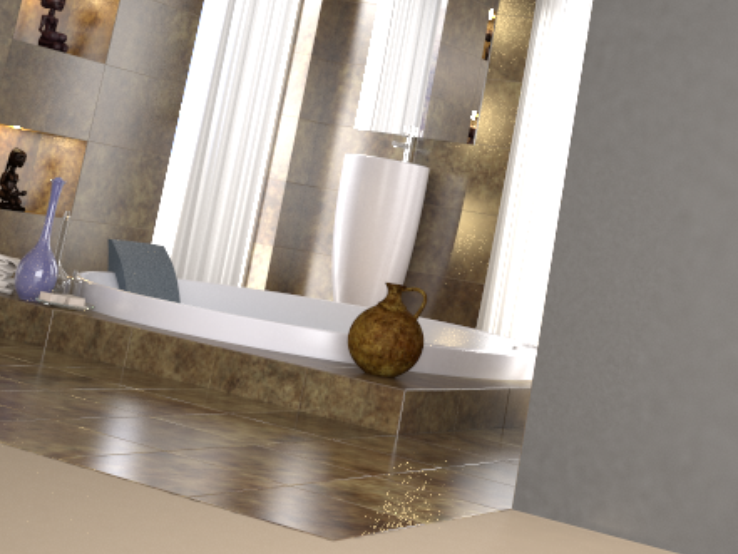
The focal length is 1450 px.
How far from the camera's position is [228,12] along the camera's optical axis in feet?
24.3

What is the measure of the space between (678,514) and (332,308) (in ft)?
11.2

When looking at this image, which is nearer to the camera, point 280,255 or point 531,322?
point 531,322

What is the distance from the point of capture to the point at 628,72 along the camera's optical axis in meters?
3.28

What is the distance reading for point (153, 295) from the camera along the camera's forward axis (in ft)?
19.8

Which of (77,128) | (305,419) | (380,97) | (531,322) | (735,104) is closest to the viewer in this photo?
(735,104)

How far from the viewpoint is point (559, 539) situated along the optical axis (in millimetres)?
3116

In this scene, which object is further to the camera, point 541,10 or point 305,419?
point 541,10

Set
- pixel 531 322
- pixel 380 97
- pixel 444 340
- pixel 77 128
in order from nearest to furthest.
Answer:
pixel 444 340
pixel 77 128
pixel 531 322
pixel 380 97

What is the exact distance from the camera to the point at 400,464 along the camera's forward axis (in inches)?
147

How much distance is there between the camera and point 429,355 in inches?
191

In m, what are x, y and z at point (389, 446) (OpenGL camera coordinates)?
(0.06, -0.43, -4.02)

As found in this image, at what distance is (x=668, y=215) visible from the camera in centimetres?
321

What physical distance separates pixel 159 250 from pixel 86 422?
2.62 m

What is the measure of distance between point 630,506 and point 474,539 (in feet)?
1.42

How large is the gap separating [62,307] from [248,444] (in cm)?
150

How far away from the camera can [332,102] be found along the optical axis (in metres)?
8.31

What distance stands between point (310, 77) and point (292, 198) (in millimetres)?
675

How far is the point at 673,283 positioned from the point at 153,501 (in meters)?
1.17

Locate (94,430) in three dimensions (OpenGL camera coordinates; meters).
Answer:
(-0.61, -0.33, -3.51)

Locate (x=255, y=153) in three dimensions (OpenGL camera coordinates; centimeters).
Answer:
(-60, 66, -784)

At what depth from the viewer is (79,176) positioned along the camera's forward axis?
6836 millimetres

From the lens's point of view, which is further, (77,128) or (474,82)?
(474,82)
